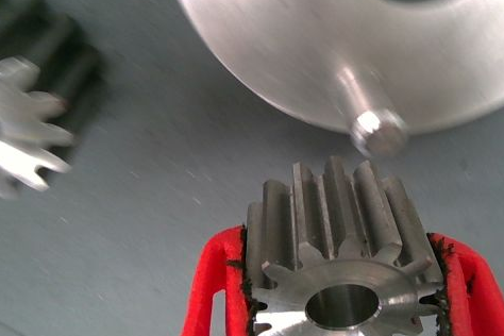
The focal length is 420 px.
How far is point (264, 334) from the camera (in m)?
0.087
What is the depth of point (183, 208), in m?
0.164
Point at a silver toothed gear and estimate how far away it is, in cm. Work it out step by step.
Position in the image: (341, 264)
Edges: (246, 272), (430, 247)
Size in pixels = sqrt((430 - 246)**2 + (272 - 247)**2) = 186 px
Real size ~ 3.6 cm
Depth = focal length * real size / size in pixels = 420 * 3.6 / 186 = 8.1 cm
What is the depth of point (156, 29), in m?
0.120
